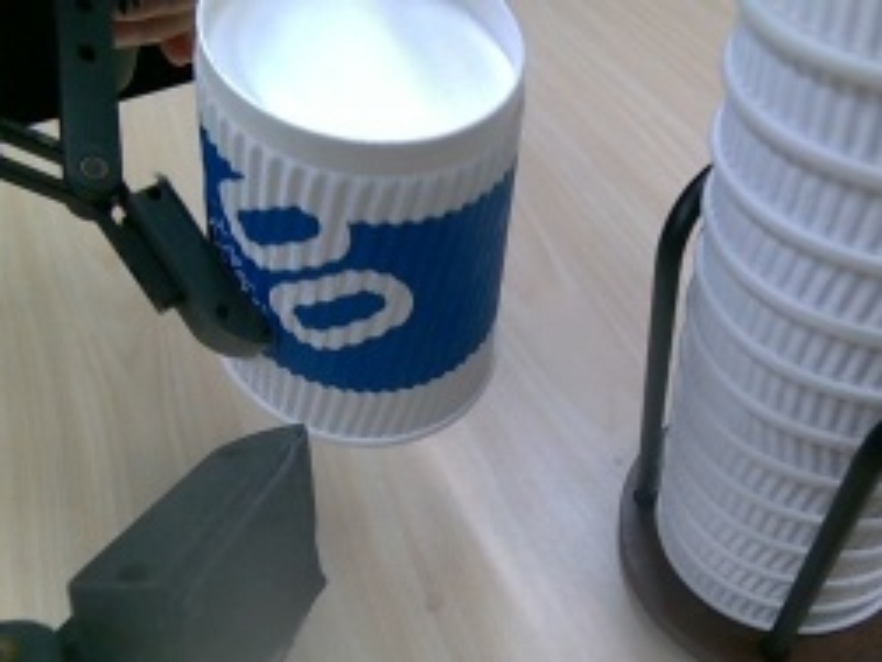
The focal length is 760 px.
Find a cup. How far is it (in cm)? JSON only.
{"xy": [358, 92], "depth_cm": 13.2}
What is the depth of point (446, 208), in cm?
13.8
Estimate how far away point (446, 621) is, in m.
0.248
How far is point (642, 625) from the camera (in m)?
0.244
